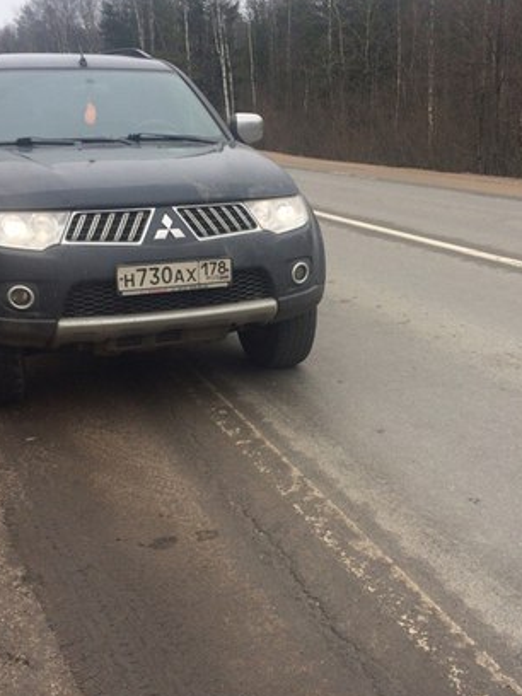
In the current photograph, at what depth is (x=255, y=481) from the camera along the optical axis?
3.91 meters

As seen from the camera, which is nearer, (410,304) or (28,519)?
(28,519)

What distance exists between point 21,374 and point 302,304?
1593 mm

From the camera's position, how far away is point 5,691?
2.56m

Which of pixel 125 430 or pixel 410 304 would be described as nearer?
pixel 125 430

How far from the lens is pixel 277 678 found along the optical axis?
8.56 ft

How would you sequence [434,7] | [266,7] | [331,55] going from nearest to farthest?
[434,7]
[331,55]
[266,7]

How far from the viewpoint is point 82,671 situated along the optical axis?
104 inches

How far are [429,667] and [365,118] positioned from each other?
144 ft

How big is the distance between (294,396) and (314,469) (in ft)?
3.37

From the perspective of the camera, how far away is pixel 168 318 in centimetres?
434

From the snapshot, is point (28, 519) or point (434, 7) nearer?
point (28, 519)

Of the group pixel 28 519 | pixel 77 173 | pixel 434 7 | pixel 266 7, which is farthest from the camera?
pixel 266 7

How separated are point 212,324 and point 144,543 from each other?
1.40m

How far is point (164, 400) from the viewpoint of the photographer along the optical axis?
5.00 metres

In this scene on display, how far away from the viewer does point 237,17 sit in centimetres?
5942

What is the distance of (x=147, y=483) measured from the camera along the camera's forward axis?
394cm

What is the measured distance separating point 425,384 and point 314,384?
26.3 inches

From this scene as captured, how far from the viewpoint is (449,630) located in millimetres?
2808

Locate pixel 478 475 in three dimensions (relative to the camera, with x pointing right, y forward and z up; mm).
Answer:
(1005, 3967, -588)

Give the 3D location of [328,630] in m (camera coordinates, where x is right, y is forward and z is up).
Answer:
(0.22, 2.83, -0.93)

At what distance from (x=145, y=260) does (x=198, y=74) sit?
56674 mm

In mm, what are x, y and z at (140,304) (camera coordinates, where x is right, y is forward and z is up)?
(-600, 4314, 217)
